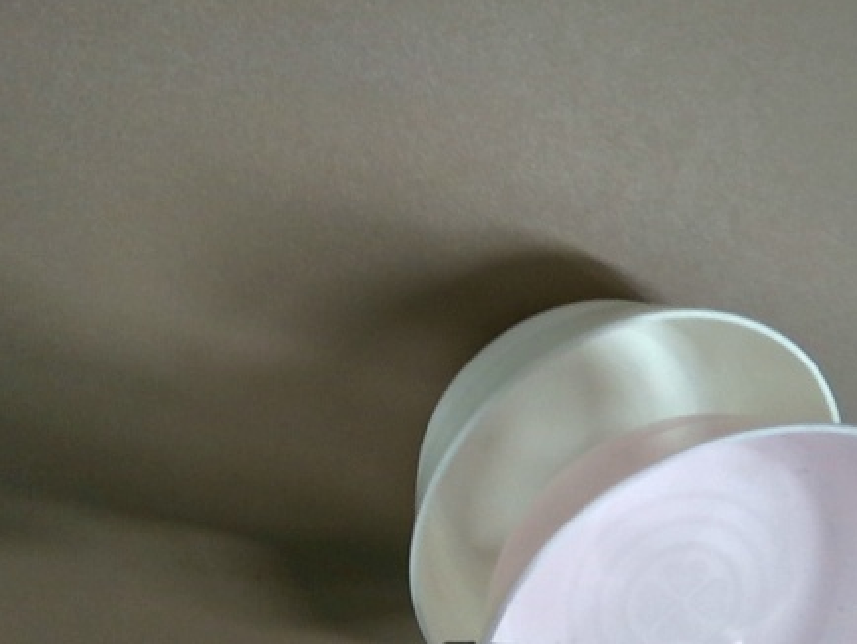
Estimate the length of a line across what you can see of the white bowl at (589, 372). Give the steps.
Physical span ≈ 10.7 cm
Edge pixels: (414, 533), (757, 322)
Span in the image = √((757 − 414)² + (533 − 322)²) = 403 px
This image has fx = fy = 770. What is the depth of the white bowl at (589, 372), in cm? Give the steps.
Distance = focal length × physical span / span in the image = 770 × 10.7 / 403 = 20.4 cm
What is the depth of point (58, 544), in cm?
18.3
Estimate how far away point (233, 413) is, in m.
0.184
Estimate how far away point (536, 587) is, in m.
0.181
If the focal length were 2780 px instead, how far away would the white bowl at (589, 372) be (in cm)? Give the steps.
Distance = focal length × physical span / span in the image = 2780 × 10.7 / 403 = 73.8 cm
